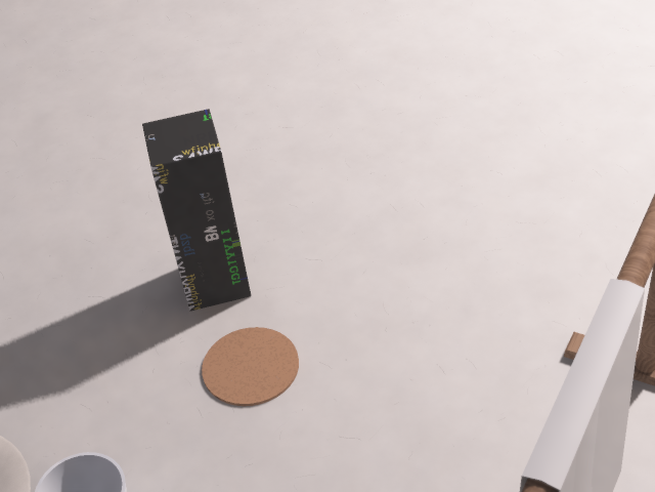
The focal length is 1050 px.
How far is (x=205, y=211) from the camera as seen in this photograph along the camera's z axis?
43.02 inches

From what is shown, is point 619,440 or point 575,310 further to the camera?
point 575,310

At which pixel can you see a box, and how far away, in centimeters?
(198, 208), 108.8 centimeters

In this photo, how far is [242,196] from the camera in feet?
4.33

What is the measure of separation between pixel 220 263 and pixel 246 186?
20.7cm

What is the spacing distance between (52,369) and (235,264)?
0.751ft

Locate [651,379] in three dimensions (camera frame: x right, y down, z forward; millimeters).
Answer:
(324, 134, 1052)

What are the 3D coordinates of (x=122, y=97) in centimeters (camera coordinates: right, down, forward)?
(-29.1, -21.0, 149.1)

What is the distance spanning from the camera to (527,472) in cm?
65.2

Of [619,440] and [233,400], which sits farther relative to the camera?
[233,400]

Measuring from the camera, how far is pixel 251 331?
3.782 feet

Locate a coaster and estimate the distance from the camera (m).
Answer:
(250, 366), 1.118 m

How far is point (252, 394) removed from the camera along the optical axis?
109.2 centimetres

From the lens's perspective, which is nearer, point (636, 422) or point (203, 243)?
point (636, 422)

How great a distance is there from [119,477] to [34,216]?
1.577 feet

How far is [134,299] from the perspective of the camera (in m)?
1.21

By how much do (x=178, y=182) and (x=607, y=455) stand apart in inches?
19.61

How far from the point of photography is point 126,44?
1588mm

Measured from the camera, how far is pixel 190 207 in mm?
1084
